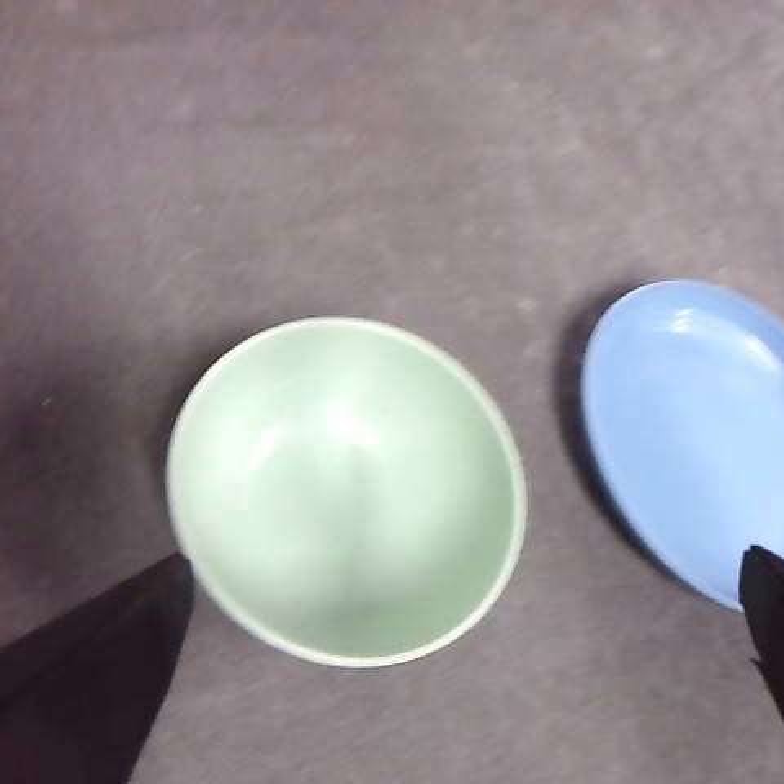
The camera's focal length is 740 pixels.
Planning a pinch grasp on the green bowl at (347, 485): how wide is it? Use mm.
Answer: About 136 millimetres
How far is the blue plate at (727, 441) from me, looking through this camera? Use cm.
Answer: About 44.0 centimetres
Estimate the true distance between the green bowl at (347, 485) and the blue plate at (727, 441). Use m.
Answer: About 0.235 metres
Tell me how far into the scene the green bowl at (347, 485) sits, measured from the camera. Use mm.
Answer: About 331 millimetres
